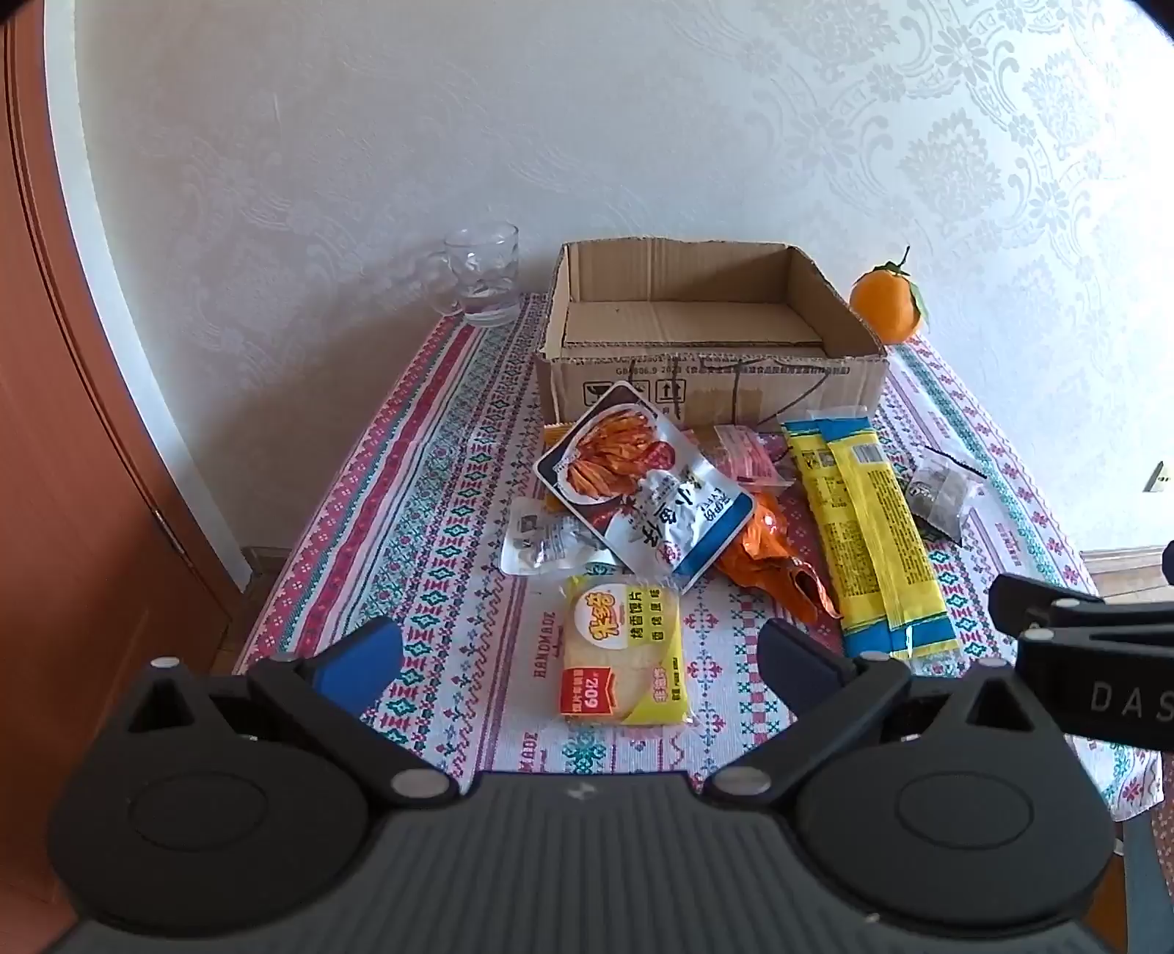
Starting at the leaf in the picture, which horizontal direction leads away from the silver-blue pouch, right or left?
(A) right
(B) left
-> (A)
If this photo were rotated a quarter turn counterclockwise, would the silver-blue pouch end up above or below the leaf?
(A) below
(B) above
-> (A)
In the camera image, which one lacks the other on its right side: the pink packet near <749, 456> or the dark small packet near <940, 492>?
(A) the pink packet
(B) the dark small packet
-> (B)
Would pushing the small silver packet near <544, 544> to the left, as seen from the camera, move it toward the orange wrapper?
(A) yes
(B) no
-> (B)
